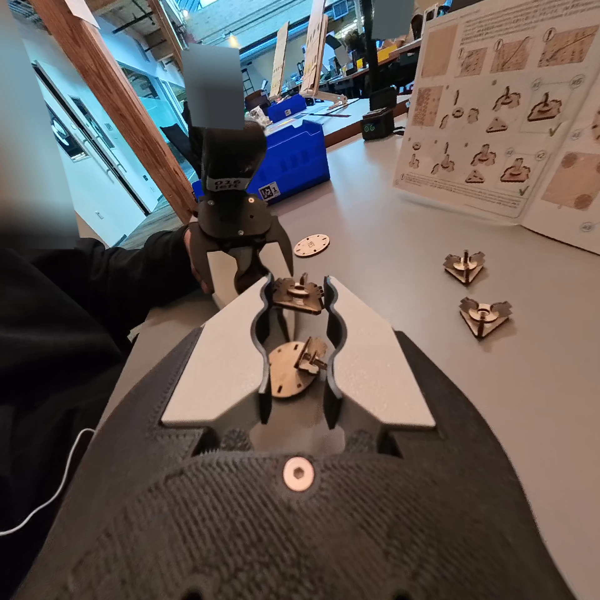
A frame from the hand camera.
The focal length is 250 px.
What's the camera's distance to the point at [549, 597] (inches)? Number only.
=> 1.5
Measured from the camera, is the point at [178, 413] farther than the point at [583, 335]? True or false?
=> False
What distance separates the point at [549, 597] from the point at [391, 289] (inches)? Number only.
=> 8.6
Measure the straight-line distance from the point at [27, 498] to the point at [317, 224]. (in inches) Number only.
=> 16.6
